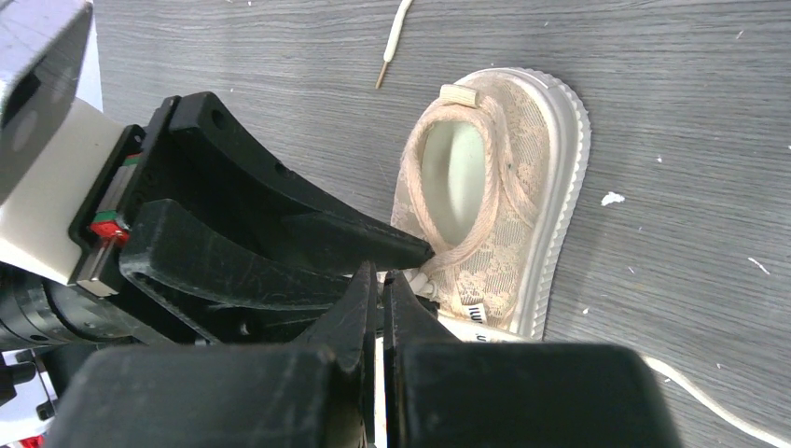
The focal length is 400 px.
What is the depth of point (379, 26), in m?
0.26
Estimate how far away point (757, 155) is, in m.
0.17
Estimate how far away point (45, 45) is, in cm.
8.7
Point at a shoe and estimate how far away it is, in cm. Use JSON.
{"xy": [498, 144], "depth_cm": 15.5}
